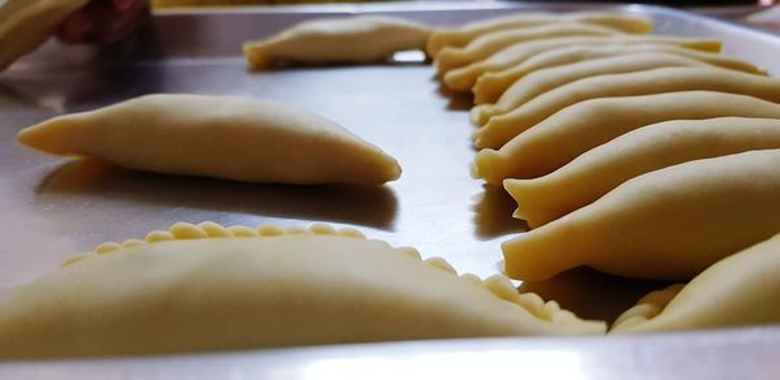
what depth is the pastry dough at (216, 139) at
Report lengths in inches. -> 17.7 inches
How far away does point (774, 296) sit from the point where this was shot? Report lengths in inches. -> 12.8 inches
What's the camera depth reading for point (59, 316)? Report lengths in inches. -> 12.8 inches
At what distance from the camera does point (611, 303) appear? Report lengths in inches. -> 14.7 inches
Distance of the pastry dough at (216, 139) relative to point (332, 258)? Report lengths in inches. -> 5.0 inches
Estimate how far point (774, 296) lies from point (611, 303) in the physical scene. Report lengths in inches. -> 2.3 inches
